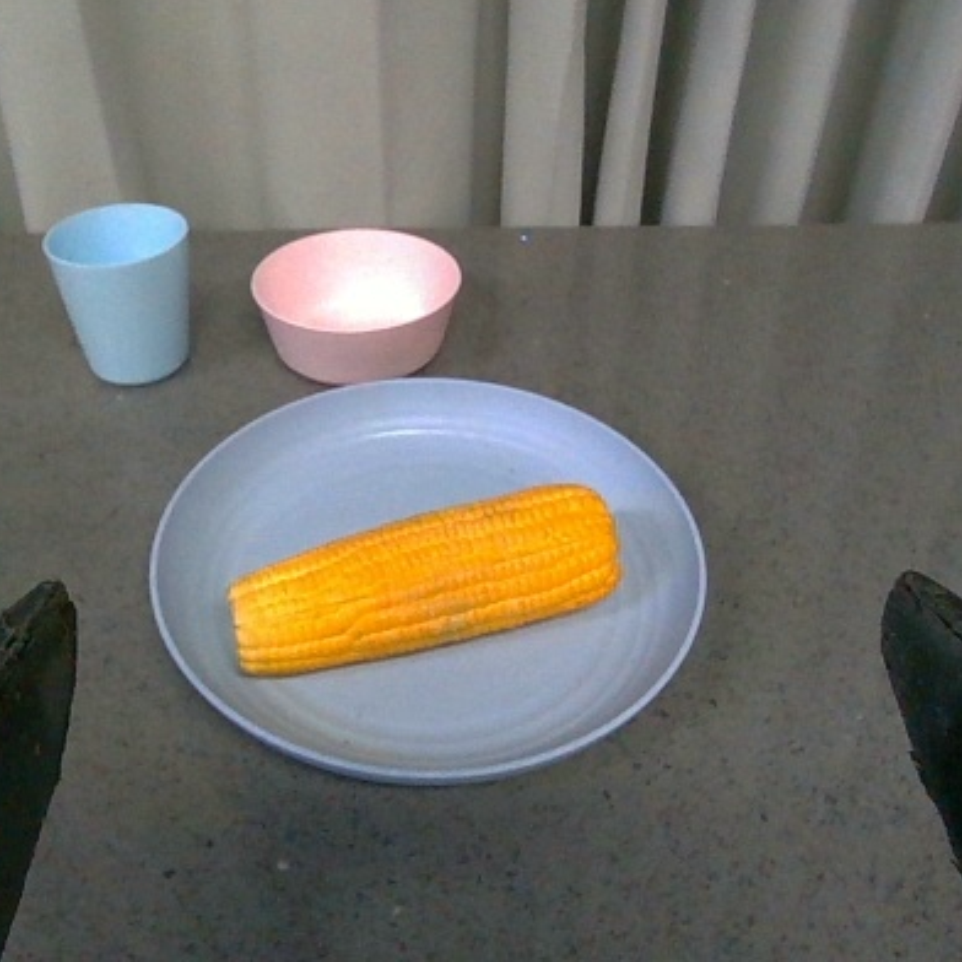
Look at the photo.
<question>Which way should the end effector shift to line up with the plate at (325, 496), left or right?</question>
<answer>left</answer>
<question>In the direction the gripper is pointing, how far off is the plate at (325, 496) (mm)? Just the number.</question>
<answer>295</answer>
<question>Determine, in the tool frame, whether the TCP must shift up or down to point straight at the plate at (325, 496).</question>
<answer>down</answer>
